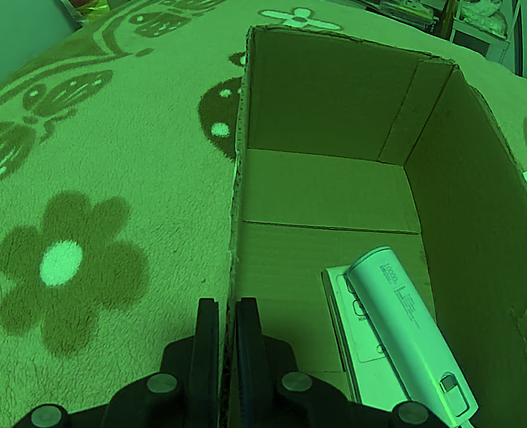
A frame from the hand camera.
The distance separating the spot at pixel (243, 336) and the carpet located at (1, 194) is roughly 26.4 cm.
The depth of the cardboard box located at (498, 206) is 17.4 cm.
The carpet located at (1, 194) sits 25.2 cm from the camera.
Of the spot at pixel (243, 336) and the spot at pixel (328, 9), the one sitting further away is the spot at pixel (328, 9).
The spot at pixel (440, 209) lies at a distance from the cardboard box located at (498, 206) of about 6.1 cm.
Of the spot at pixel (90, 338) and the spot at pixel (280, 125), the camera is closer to the spot at pixel (90, 338).
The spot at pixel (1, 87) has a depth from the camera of 36.0 cm.
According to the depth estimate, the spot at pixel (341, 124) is 26.2 cm from the camera.
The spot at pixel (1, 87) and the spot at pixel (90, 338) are 36.3 cm apart.
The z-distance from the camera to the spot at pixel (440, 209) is 23.4 cm.
